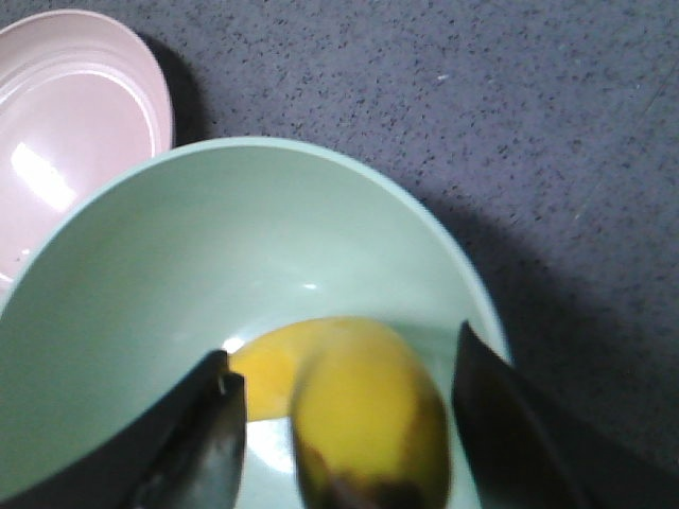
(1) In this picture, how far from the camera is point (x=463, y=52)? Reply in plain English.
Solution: The z-distance from the camera to point (x=463, y=52) is 11.0 inches.
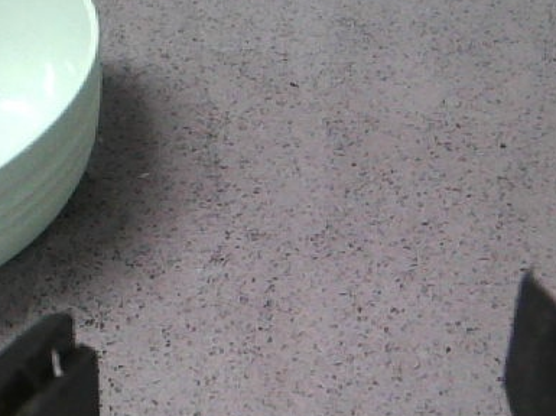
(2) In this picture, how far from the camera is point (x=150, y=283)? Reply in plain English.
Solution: The z-distance from the camera to point (x=150, y=283) is 13.1 inches.
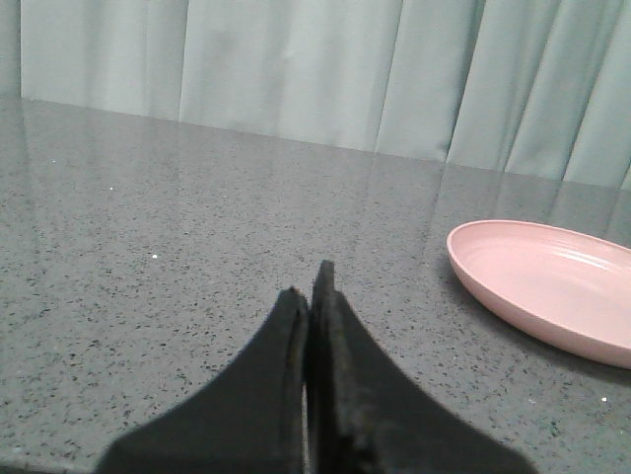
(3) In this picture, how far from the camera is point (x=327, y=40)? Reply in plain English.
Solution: The z-distance from the camera to point (x=327, y=40) is 28.2 inches.
